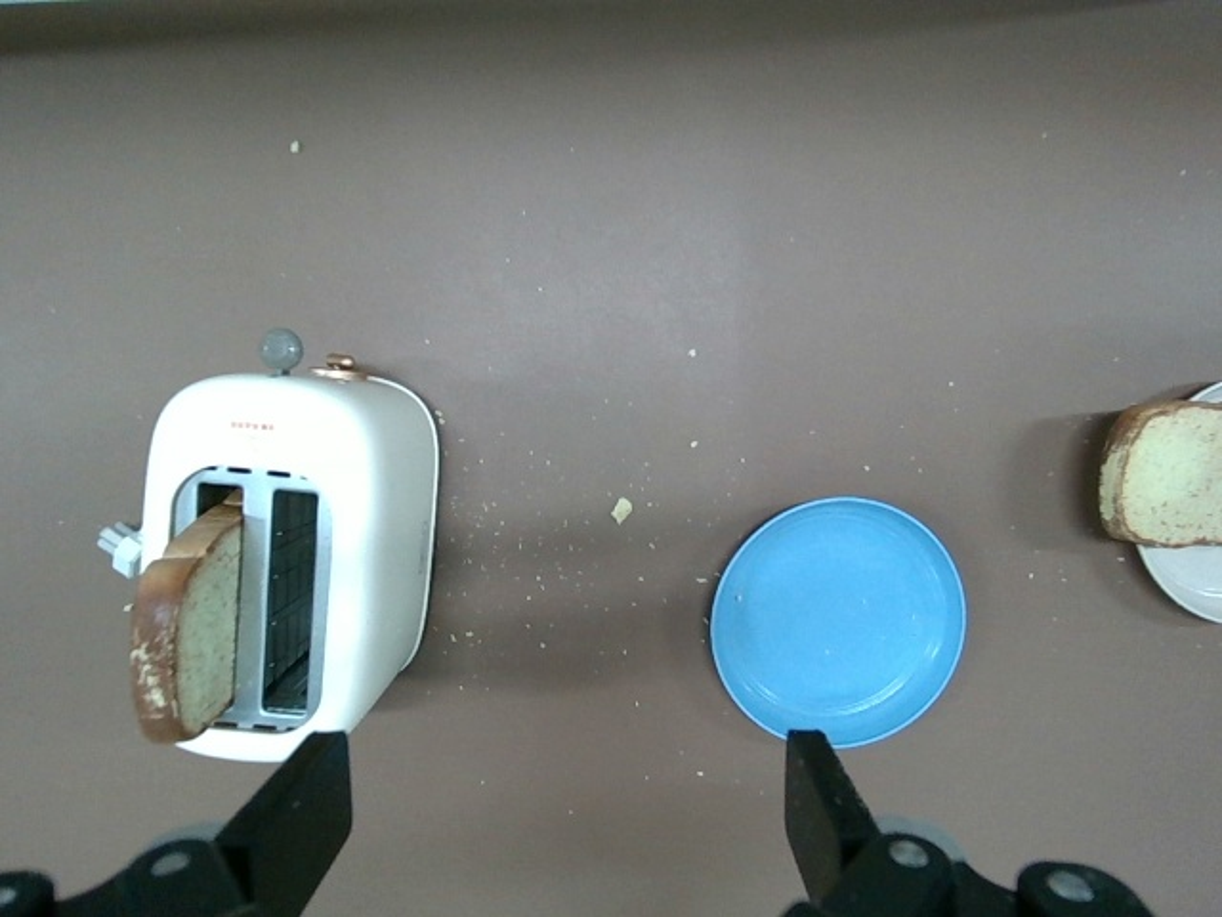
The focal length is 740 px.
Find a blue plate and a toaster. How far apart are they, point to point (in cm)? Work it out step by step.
Blue plate: pixel (837, 625), depth ≈ 58.2 cm
Toaster: pixel (325, 449), depth ≈ 40.2 cm
Difference across the image ≈ 35.8 cm
Depth difference = 58.2 - 40.2 = 18.0 cm
Straight-line distance = sqrt(difference across the image^2 + depth difference^2) = sqrt(35.8^2 + 18.0^2) = 40.1 cm
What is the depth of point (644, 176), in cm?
54.8
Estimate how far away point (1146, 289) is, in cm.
56.8
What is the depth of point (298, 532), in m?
0.442
